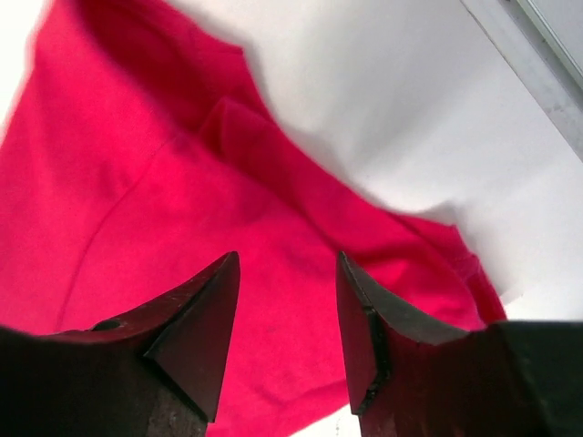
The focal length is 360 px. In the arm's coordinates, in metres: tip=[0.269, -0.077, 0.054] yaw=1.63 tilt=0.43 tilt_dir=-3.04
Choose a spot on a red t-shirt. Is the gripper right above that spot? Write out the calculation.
Red t-shirt: at (156, 182)
Spot straight below the gripper: (291, 218)
Error right in the picture ≈ -0.066 m
Error up in the picture ≈ 0.022 m
Picture right, in the arm's axes = (cos(yaw), sin(yaw)) = (cos(1.63), sin(1.63)) = (-0.059, 0.998)
Picture up, in the arm's axes = (-sin(yaw), cos(yaw)) = (-0.998, -0.059)
Move = error right * picture right + error up * picture up = -0.066 * (-0.059, 0.998) + 0.022 * (-0.998, -0.059) = (-0.018, -0.067) m
New position = tip + move = (0.269, -0.077) + (-0.018, -0.067) = (0.251, -0.144) m
Length of the move = sqrt((-0.018)^2 + (-0.067)^2) = 0.069 m
Lined up (within 0.02 m)? 0.069 >= 0.02, so no
